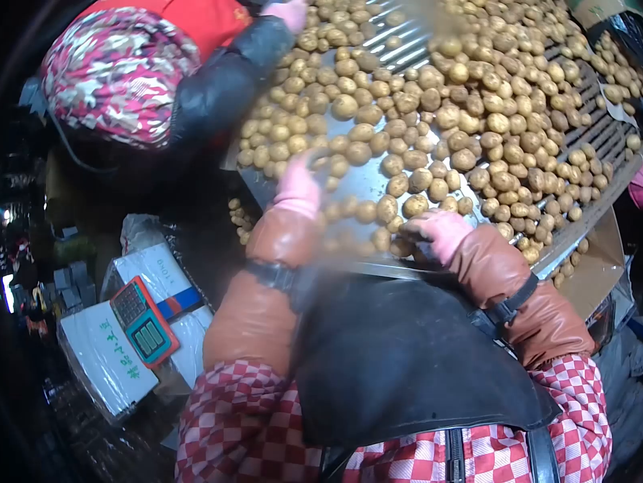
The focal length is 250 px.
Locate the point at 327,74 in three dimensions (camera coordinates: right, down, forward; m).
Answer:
(0.004, -0.372, 0.463)

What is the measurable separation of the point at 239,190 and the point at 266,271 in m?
0.673

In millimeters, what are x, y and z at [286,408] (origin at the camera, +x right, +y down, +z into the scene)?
(-32, 134, 166)

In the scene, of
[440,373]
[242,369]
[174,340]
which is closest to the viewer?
[440,373]

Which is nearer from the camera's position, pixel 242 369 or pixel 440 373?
pixel 440 373

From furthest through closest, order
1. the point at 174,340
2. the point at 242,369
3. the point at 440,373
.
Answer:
the point at 174,340
the point at 242,369
the point at 440,373

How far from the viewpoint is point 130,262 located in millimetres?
706

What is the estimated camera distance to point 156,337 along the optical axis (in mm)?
562

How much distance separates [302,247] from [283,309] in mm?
96

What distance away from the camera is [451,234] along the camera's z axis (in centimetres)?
33.9

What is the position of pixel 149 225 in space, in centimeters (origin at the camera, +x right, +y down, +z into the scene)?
(-91.9, -8.4, 107.8)

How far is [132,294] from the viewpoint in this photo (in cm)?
57.5

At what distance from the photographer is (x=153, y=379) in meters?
0.706

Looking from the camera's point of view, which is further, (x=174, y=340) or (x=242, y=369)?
(x=174, y=340)

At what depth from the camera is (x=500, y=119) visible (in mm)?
352

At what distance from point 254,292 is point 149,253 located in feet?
2.492

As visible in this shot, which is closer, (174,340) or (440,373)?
(440,373)

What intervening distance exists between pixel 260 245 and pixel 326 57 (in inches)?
19.23

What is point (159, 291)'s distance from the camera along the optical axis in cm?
76.5

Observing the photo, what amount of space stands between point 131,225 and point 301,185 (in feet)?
3.588

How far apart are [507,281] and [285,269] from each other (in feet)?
1.062

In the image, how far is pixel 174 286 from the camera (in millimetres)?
845

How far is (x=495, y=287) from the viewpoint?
27.3cm
